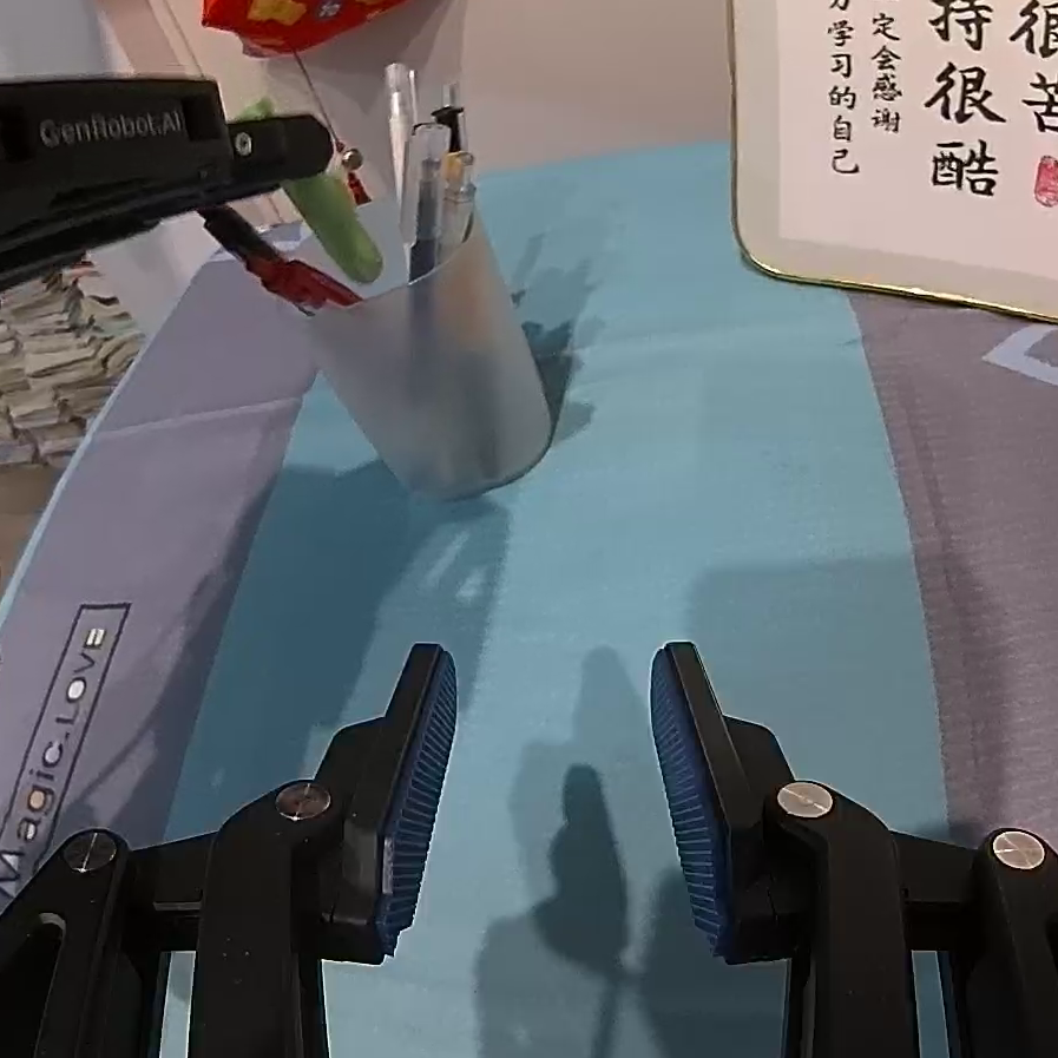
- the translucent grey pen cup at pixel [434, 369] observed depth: 8.9 inches
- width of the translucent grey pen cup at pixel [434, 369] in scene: 2.6 inches
